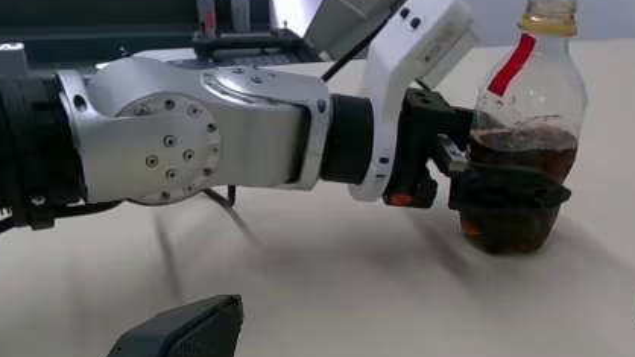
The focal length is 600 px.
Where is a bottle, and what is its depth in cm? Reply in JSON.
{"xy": [532, 101], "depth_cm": 32.8}
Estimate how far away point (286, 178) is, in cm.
32.9
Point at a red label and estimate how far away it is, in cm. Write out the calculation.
Position in the image: (502, 81)
Edges: (494, 92), (531, 36)
Apparent span = sqrt((531 - 494)**2 + (92 - 36)**2) = 67 px
Real span ~ 3.5 cm
Depth = focal length * real span / apparent span = 600 * 3.5 / 67 = 31.3 cm
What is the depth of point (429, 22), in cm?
30.2
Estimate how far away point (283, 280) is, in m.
0.35
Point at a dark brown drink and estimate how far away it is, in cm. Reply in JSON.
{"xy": [499, 230], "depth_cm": 37.0}
